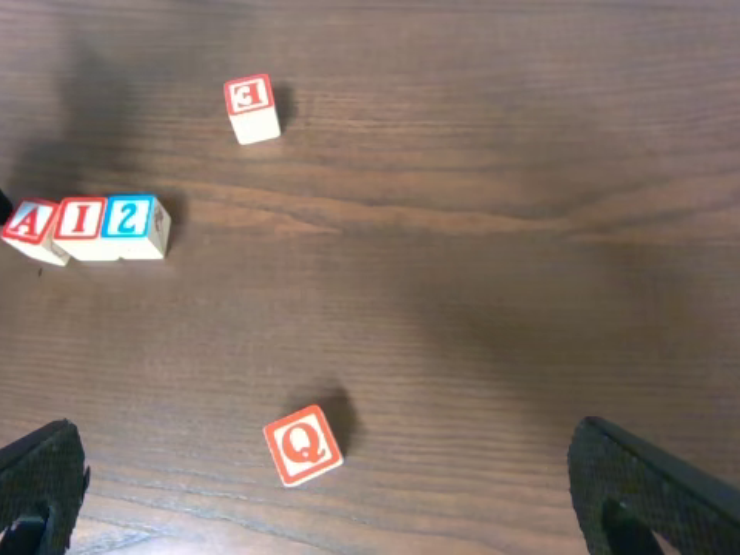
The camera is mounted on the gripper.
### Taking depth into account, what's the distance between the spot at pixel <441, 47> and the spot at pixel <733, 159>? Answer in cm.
20.2 cm

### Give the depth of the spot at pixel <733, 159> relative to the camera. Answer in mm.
335 mm

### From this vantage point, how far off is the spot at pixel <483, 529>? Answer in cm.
25.5 cm

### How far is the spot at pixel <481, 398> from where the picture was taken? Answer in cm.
27.9 cm

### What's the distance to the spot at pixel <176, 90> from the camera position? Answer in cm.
36.0 cm

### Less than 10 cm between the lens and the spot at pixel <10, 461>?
yes

